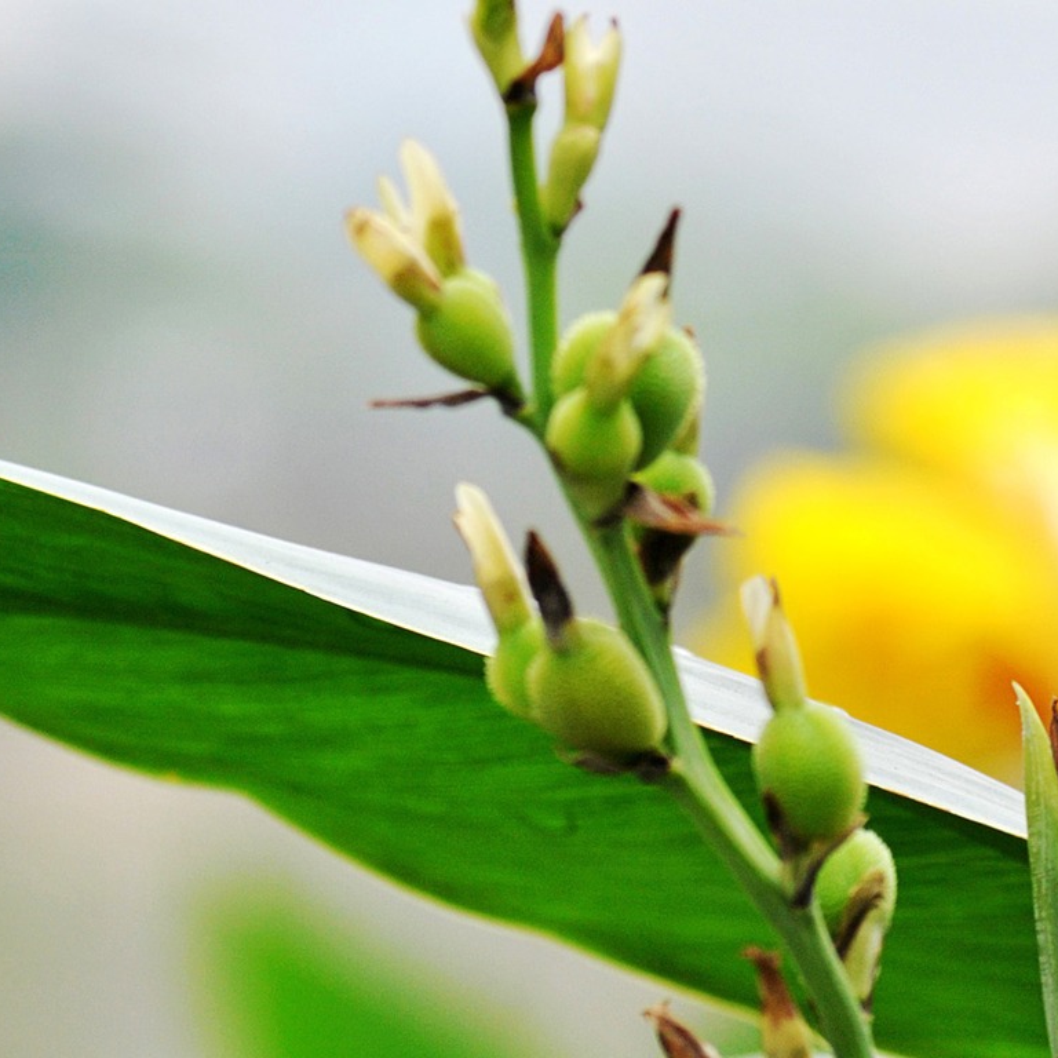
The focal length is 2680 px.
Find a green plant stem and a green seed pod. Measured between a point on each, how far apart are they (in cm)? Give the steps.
Green plant stem: pixel (656, 652), depth ~ 25.5 cm
Green seed pod: pixel (597, 693), depth ~ 24.4 cm
Difference across the image ~ 0.6 cm
Depth difference = 25.5 - 24.4 = 1.1 cm
Distance = sqrt(difference across the image**2 + depth difference**2) = sqrt(0.6**2 + 1.1**2) = 1.3 cm
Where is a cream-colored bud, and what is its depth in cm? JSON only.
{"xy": [491, 559], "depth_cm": 25.0}
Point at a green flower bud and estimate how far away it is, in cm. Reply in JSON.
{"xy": [858, 905], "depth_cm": 26.9}
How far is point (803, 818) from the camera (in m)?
0.25
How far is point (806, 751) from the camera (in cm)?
25.2
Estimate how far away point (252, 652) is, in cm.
35.8
